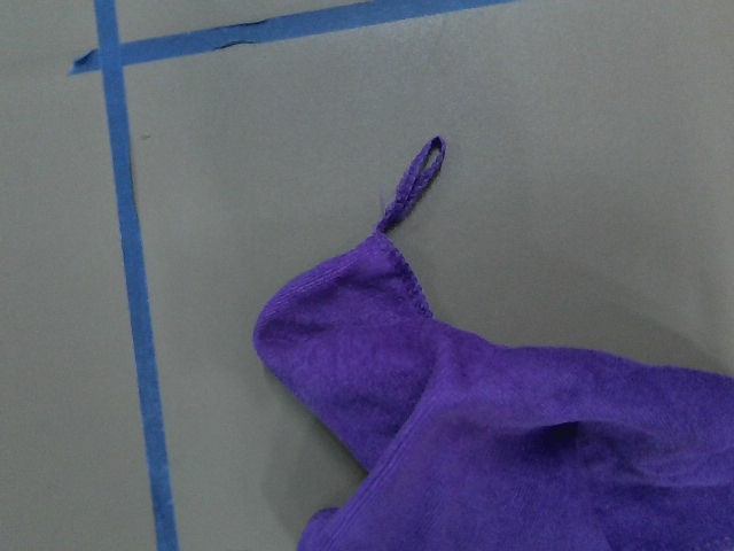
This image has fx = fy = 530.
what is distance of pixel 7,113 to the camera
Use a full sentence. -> In camera coordinates, pixel 7,113 has a depth of 24.3 centimetres.
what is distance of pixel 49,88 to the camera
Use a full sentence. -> In camera coordinates, pixel 49,88 has a depth of 24.1 centimetres.
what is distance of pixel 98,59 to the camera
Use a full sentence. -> In camera coordinates, pixel 98,59 has a depth of 23.8 centimetres.
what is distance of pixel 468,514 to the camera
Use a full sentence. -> In camera coordinates, pixel 468,514 has a depth of 18.2 centimetres.
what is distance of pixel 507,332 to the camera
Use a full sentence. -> In camera coordinates, pixel 507,332 has a depth of 22.6 centimetres.
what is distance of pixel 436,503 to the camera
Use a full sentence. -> In camera coordinates, pixel 436,503 has a depth of 17.6 centimetres.
